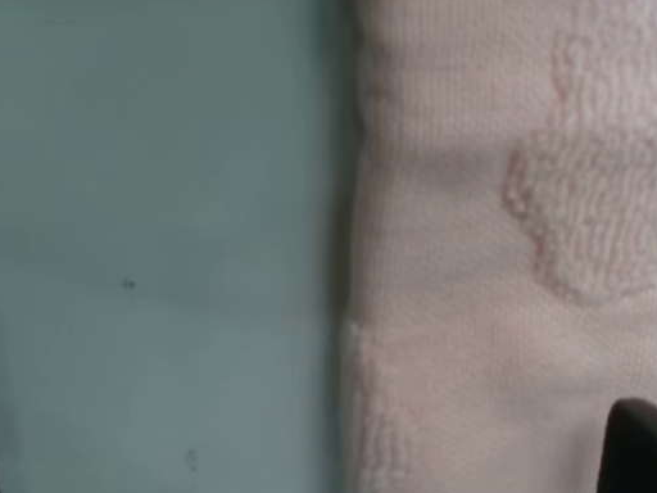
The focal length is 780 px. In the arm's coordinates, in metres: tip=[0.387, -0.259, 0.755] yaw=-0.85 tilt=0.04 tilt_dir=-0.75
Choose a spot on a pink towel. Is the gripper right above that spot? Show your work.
Pink towel: pixel (521, 279)
Where the gripper would land: (295, 381)
Error right in the picture: about 0.034 m
Error up in the picture: about 0.021 m
Picture right, in the arm's axes = (cos(yaw), sin(yaw)) = (cos(-0.85), sin(-0.85)) = (0.660, -0.751)
Picture up, in the arm's axes = (-sin(yaw), cos(yaw)) = (0.751, 0.660)
Move = error right * picture right + error up * picture up = 0.034 * (0.660, -0.751) + 0.021 * (0.751, 0.660) = (0.038, -0.012) m
Target = tip + move = (0.387, -0.259) + (0.038, -0.012) = (0.425, -0.271) m
Length of the move = sqrt(0.038^2 + (-0.012)^2) = 0.040 m
Lined up (within 0.02 m)? 0.040 >= 0.02, so no
